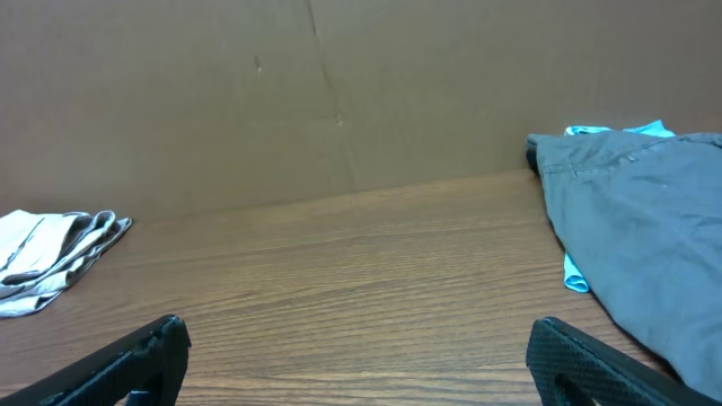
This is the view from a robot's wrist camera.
[request] Could you estimate how far the spot at (205, 305) is from the camera?
[reply] around 43.8 cm
[request] Could you estimate how far the spot at (191, 361) is from the camera?
[reply] around 35.8 cm
[request] Could you estimate how far the spot at (223, 71) is from the camera?
[reply] around 56.6 cm
[request] Could you estimate how far the spot at (210, 133) is from the camera?
[reply] around 61.8 cm
[request] Could you estimate how far the spot at (657, 320) is from the camera?
[reply] around 26.9 cm
[request] Could you estimate how far the spot at (75, 248) is from the camera?
[reply] around 60.5 cm
